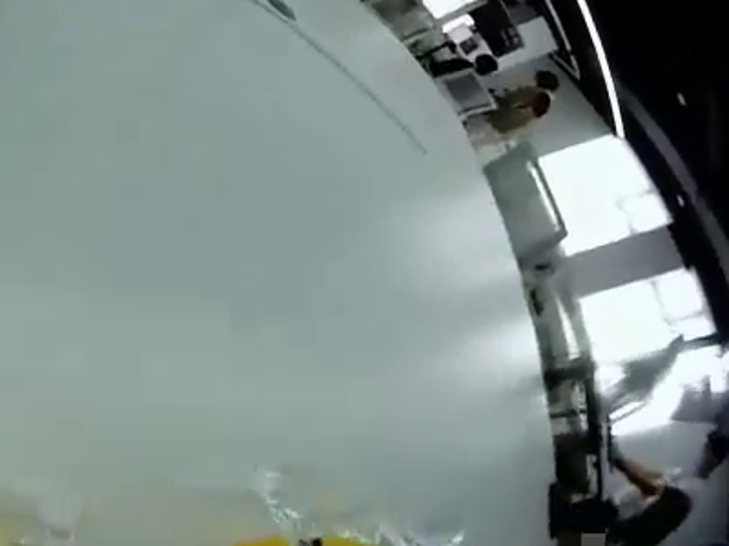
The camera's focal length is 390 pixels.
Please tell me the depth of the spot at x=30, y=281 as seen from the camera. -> 0.077 m
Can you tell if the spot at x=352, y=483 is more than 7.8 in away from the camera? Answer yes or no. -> no
